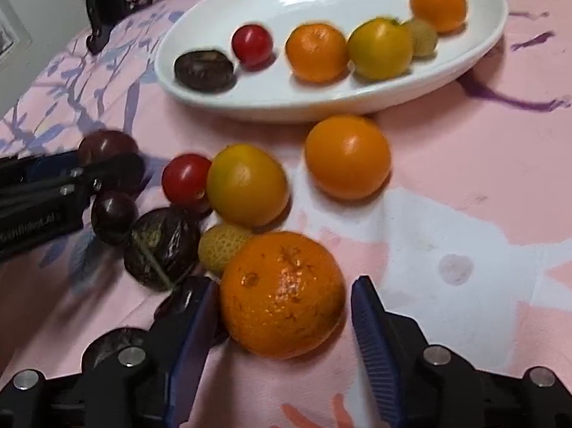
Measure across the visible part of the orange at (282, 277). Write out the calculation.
Physical size ≈ 4.3 cm
Edges: (282, 231), (282, 358)
Size in the image = 358 − 231 = 127 px
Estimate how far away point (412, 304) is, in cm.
12.8
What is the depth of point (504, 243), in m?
0.131
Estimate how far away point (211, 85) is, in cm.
22.6
